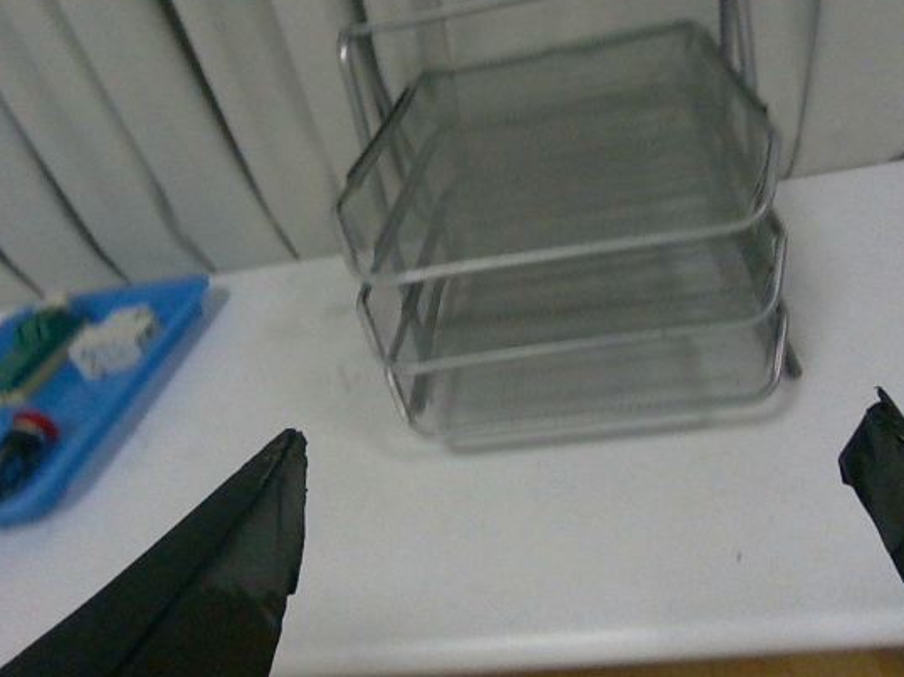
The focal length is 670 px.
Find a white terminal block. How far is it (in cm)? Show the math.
Pixel: (106, 348)
Opposite edges: (75, 366), (154, 319)
Size in pixels = √((154 - 75)² + (366 - 319)²) = 92 px
Physical size ≈ 8.7 cm
Distance = focal length × physical size / size in pixels = 670 × 8.7 / 92 = 63.4 cm
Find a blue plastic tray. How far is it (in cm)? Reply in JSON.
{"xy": [84, 409], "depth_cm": 61.5}
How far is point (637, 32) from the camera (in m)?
0.576
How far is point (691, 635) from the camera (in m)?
0.335
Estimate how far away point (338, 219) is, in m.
0.395
